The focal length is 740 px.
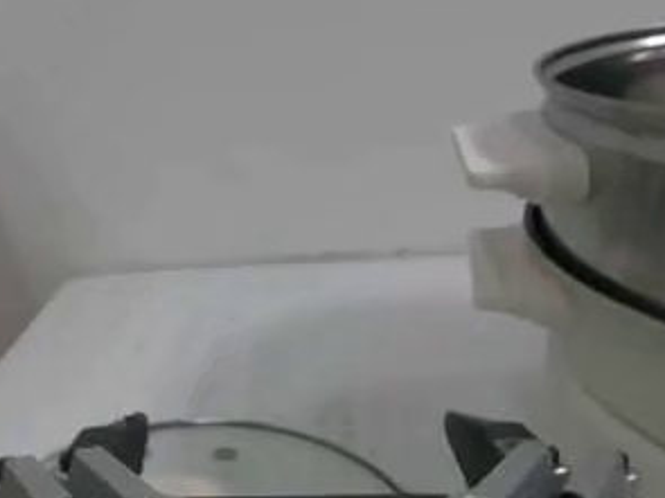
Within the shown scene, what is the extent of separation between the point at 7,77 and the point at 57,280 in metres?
0.20

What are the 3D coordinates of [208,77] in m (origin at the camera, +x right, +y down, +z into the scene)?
(-0.112, -0.153, 0.655)

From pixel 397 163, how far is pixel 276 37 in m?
0.16

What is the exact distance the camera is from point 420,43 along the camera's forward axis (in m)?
0.64

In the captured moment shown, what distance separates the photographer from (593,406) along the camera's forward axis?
0.33 metres

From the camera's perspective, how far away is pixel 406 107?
663 mm

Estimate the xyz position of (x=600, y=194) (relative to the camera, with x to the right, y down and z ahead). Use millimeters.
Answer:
(99, -20, 286)

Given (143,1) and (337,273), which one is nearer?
(143,1)

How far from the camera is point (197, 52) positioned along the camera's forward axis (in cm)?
64.7

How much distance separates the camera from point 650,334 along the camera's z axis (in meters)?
0.27

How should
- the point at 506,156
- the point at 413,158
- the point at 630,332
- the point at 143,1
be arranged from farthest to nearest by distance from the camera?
1. the point at 413,158
2. the point at 143,1
3. the point at 506,156
4. the point at 630,332

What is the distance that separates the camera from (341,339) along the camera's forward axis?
575mm

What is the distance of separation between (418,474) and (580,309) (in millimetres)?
165

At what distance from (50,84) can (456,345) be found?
42.6 cm

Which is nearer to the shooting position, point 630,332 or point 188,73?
point 630,332

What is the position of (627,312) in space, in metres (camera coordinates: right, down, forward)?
(0.105, 0.023, 0.277)

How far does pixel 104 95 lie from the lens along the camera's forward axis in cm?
66.2

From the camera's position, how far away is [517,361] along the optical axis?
53.0 centimetres

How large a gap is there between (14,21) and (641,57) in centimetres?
51.2

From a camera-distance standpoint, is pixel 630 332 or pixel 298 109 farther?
pixel 298 109

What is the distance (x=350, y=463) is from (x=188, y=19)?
408mm

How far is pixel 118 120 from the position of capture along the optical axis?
2.198 feet

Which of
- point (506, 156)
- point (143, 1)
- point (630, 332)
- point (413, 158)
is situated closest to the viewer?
point (630, 332)
